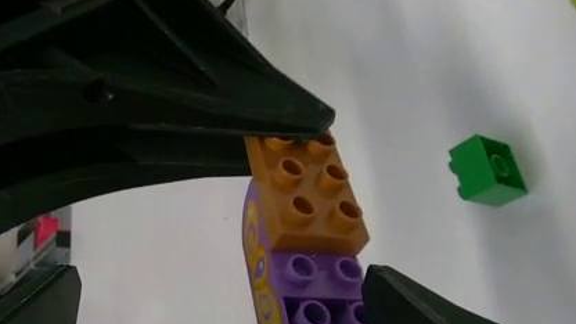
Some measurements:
What width must the gripper clear to close on the orange brick at (308, 201)? Give it in inches. Just the number.
=> 1.2
Depth reading at the green brick at (483, 164)? Give it in inches. Just the number.
=> 11.2
